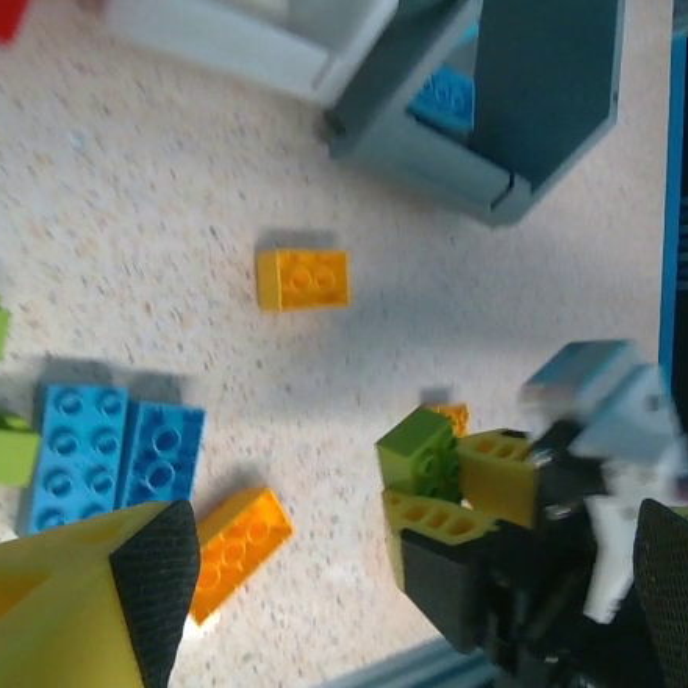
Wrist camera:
> Measured from the white bin at x=200, y=14, is the orange lego at x=299, y=280 up or down in the camera frame?
Down.
> Would the orange lego at x=299, y=280 be narrow enough for fingers opened to 2 centimeters? Yes or no?
No.
> Which way must the white bin at x=200, y=14 move to be centred horizontally in the photo, right or left?
Right.
